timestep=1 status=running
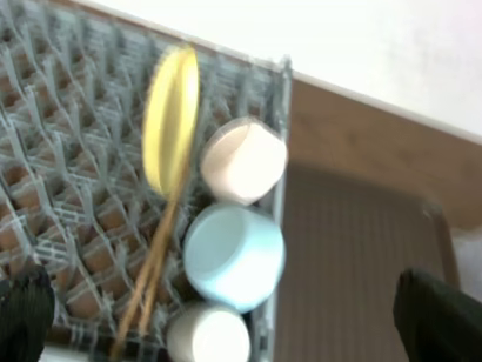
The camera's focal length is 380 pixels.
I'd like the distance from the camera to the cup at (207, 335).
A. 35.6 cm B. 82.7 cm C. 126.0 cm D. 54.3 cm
A
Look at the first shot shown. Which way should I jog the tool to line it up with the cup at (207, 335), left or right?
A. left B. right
A
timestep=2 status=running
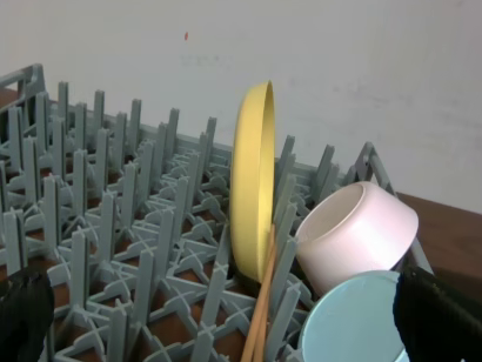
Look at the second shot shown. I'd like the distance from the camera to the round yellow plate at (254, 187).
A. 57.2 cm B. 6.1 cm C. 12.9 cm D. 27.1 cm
D
